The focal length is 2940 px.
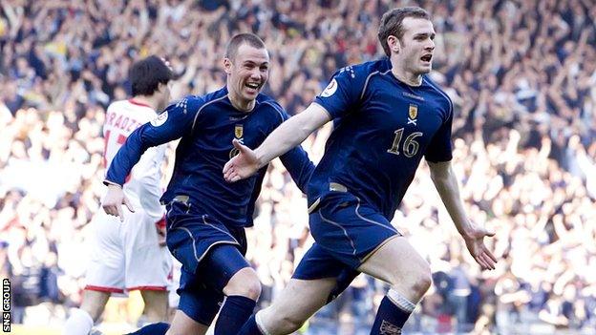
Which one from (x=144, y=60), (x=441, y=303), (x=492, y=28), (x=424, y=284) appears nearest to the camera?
(x=424, y=284)

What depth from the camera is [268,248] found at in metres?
34.3

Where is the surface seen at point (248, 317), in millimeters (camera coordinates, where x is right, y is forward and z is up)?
(-285, 17062, -869)

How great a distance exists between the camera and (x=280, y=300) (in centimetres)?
1708

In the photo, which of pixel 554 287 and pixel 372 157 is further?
pixel 554 287

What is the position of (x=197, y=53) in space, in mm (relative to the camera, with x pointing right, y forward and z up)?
(-1522, 44469, 1717)

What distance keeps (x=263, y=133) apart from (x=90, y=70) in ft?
80.9

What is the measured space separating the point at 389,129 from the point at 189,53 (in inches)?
1099

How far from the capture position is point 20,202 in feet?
112

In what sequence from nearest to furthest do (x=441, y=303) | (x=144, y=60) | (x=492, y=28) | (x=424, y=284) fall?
(x=424, y=284) → (x=144, y=60) → (x=441, y=303) → (x=492, y=28)

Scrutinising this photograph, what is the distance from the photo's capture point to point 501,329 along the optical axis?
33.6 meters

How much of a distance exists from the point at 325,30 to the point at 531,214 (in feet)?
36.7

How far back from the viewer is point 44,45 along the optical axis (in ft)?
142

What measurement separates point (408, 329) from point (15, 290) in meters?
4.26

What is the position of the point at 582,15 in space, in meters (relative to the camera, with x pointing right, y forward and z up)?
(4.82, 49.91, 2.58)

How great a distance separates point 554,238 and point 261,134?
19480 millimetres

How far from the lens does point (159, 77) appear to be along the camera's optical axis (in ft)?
68.1

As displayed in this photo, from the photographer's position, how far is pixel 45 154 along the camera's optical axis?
117 feet

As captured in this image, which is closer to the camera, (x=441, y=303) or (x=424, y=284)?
(x=424, y=284)

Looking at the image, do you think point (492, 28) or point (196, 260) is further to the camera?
point (492, 28)

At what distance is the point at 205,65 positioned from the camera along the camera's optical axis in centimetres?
4356

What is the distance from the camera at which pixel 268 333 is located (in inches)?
666

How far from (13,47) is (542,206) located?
9197mm
